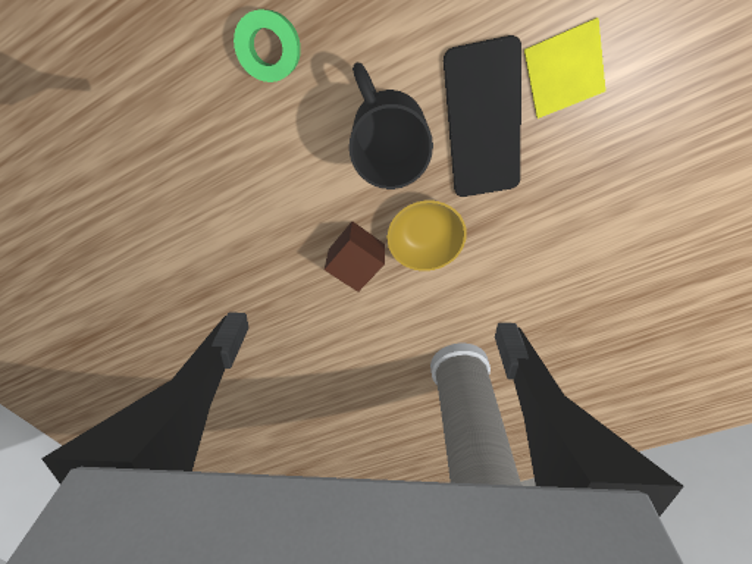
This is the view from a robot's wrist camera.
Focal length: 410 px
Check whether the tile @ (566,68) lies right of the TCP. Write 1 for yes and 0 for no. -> 1
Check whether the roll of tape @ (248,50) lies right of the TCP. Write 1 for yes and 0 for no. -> 0
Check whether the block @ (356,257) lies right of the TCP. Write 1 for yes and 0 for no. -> 0
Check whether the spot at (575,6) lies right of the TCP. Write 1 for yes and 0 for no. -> 1
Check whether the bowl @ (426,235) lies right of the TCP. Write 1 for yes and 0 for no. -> 1
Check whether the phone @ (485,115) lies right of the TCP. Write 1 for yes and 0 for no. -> 1
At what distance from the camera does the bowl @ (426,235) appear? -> 521 mm
